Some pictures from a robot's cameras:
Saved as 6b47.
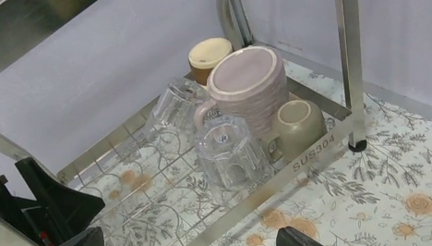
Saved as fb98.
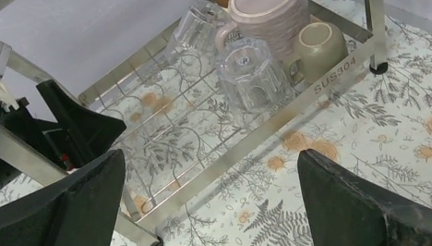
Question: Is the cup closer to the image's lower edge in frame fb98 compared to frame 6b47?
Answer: no

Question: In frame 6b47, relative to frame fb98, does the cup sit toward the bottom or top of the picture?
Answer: bottom

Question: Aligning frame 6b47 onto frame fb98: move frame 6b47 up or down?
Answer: up

